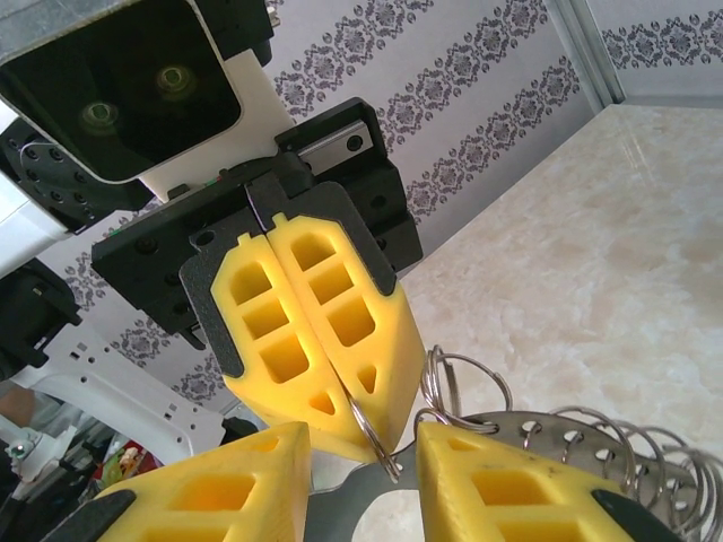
- Estimate depth: the spot at (674, 128).
- It's 0.596m away.
- Check which of the spot at (154, 51) and the spot at (681, 107) is farther from the camera.
- It would be the spot at (681, 107).
- Depth reading at the spot at (210, 332)?
- The depth is 0.117m.
- Range to the spot at (459, 115)?
- Roughly 0.745m.
- Depth of the spot at (625, 264) from the viewer?
- The camera is 0.490m from the spot at (625, 264).
- Range to the spot at (488, 379)?
- It's about 0.499m away.
